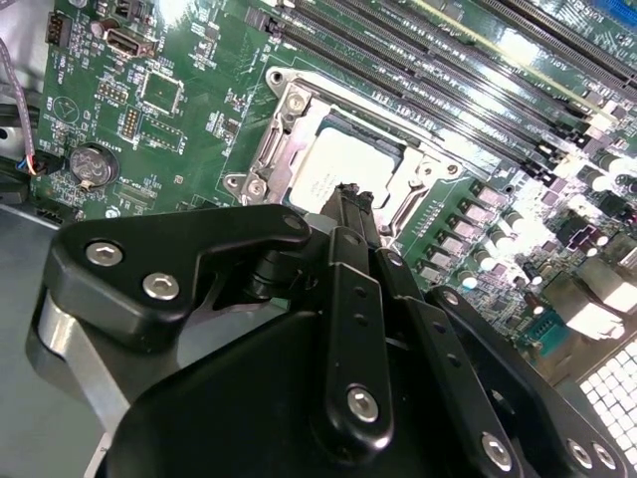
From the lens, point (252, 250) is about 10.0 cm away.
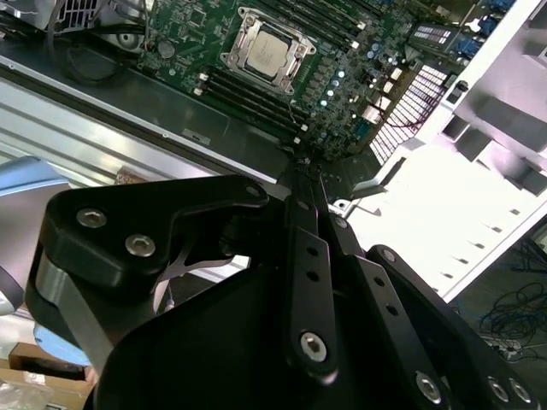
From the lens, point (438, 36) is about 33.2 cm away.
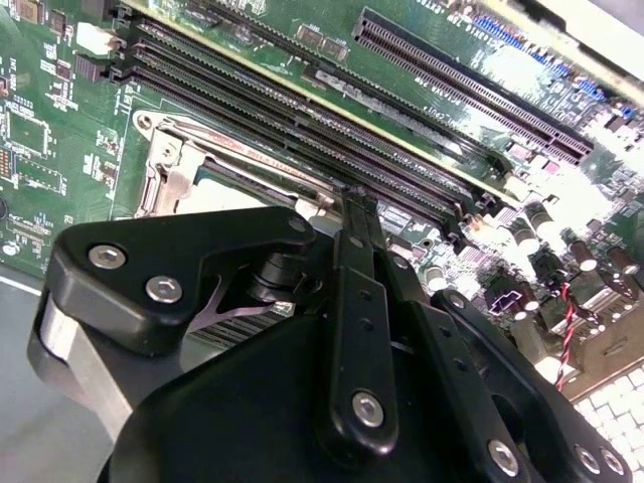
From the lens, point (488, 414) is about 7.2 cm away.
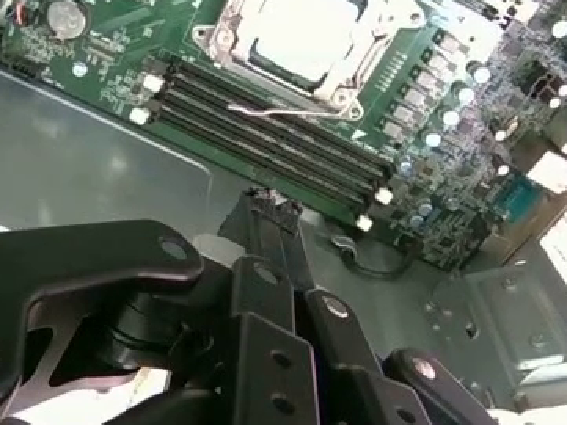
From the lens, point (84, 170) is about 30.7 cm away.
